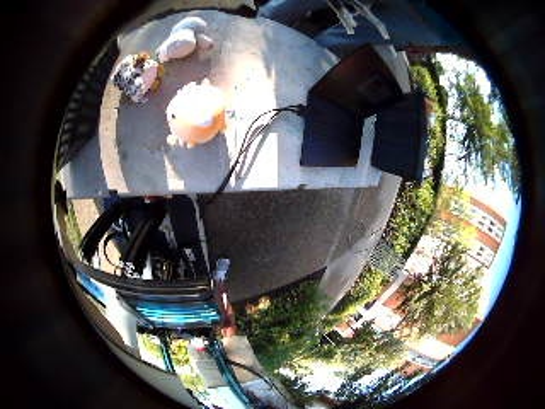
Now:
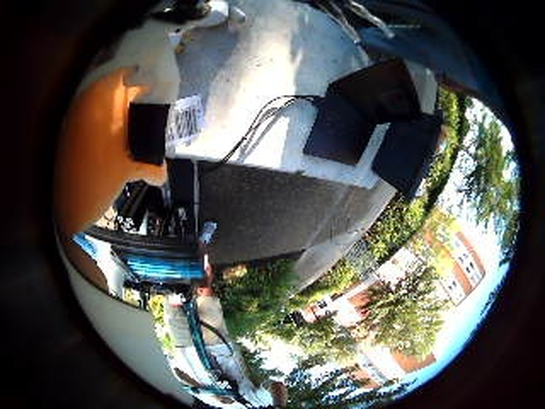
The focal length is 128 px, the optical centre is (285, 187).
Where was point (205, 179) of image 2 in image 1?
[207, 216]
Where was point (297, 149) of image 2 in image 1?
[293, 163]
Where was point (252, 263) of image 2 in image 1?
[275, 292]
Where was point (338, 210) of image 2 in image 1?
[349, 217]
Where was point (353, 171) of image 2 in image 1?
[355, 172]
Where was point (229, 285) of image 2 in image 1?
[254, 320]
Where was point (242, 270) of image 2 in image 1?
[266, 301]
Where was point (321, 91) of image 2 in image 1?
[302, 99]
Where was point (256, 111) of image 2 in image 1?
[243, 133]
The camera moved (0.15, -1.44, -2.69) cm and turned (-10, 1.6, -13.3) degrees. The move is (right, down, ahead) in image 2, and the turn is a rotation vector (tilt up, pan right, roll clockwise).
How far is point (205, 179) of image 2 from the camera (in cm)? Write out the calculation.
Match in image 1: (207, 216)
Lens distortion: too large to triangulate
Depth ~ 81.3 cm
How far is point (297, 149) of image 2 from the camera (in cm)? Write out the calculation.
Match in image 1: (293, 163)
Lens distortion: small
With the camera's turn undone = (293, 163) rotated by (10, -1.6, 13.3) degrees = (298, 141)
Shift in y = 141 - 149 = -8 px, too small to triangulate
Depth ~ 41.9 cm
